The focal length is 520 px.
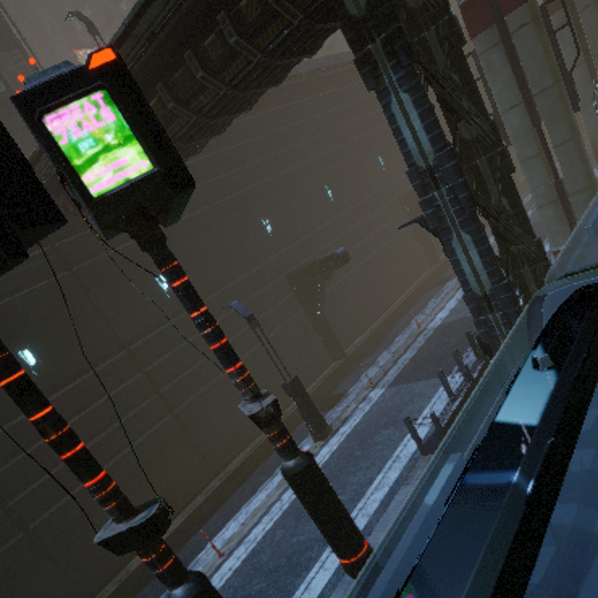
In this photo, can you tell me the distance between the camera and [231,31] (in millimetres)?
11998

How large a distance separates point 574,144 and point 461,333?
24.9 ft

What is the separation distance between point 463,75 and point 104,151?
9425mm

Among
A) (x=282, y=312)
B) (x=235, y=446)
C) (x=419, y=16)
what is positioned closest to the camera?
(x=419, y=16)

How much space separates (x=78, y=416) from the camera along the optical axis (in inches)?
683

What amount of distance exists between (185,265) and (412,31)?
12.7 meters

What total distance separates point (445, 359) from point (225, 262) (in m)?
10.4

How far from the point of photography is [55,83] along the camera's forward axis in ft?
19.1

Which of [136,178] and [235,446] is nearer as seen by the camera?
[136,178]

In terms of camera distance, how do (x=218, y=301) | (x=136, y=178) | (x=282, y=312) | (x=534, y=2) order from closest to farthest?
1. (x=136, y=178)
2. (x=534, y=2)
3. (x=218, y=301)
4. (x=282, y=312)

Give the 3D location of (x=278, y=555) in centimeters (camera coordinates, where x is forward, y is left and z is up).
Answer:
(1256, 53, -663)

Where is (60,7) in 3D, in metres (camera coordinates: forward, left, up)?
(74.25, 28.85, 34.93)

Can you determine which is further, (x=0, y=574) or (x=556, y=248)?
(x=556, y=248)

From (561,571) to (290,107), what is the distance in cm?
2757

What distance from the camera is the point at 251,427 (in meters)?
21.8

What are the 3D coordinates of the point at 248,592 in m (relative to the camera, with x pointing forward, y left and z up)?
(11.78, 1.25, -7.16)

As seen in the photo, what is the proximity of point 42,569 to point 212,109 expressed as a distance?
14138mm

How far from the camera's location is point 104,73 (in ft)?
19.5

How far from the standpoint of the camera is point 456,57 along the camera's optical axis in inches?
490

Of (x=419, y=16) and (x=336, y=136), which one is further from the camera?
(x=336, y=136)

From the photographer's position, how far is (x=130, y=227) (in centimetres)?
711

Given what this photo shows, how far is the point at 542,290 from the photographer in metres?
12.8

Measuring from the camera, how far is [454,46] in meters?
12.3
